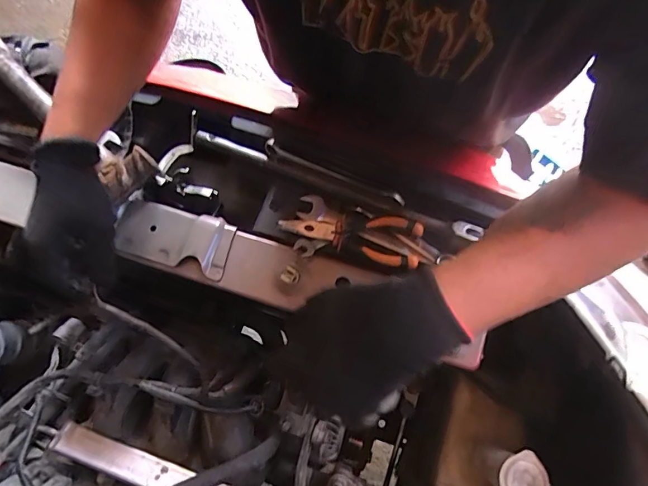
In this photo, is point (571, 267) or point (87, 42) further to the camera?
point (87, 42)

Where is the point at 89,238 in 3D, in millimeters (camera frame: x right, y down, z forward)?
(-228, -5, 420)

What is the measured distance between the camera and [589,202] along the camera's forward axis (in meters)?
0.294

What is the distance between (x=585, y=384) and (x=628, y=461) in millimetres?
67

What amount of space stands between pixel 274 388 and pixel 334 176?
287 millimetres

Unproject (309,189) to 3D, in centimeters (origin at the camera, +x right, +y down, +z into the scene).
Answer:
(-1.7, -6.2, 50.2)

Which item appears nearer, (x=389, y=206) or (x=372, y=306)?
(x=372, y=306)

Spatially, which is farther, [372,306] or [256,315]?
[256,315]

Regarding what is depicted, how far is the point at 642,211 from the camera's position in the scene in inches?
10.94

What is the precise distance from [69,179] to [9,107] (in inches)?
10.53

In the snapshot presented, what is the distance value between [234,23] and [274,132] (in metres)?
1.375

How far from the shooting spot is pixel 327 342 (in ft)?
0.978

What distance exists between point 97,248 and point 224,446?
25.0cm

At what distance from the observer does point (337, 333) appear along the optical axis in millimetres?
296

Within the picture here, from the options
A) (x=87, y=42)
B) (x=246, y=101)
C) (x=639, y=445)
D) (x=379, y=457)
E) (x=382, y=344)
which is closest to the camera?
(x=382, y=344)

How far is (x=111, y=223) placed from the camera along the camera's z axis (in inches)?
17.06

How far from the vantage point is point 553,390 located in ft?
1.457

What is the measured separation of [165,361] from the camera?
0.543 meters

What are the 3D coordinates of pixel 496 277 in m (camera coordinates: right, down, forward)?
(0.111, 0.022, 0.279)

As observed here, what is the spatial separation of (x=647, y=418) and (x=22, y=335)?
2.288 ft

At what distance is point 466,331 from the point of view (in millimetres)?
274

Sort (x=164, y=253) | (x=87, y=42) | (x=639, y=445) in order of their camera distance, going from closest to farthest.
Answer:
(x=639, y=445), (x=87, y=42), (x=164, y=253)

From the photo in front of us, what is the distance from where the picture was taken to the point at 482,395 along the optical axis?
0.521 m
